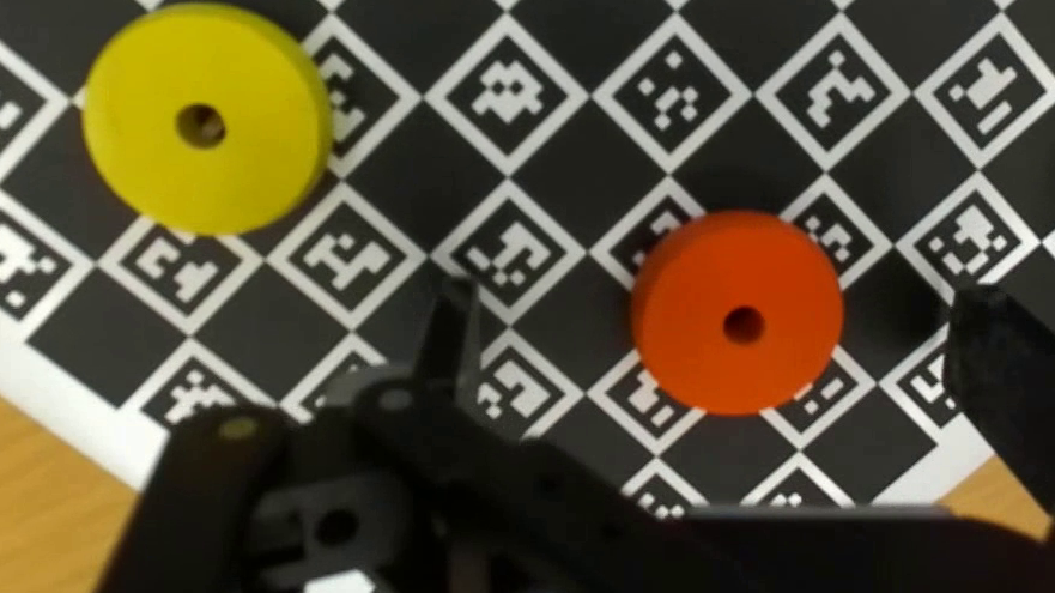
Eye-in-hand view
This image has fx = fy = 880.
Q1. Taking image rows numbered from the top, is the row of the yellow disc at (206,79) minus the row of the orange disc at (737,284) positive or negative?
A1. Negative

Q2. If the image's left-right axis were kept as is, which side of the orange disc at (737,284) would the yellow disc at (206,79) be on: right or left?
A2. Left

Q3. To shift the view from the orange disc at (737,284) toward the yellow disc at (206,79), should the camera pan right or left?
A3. Left

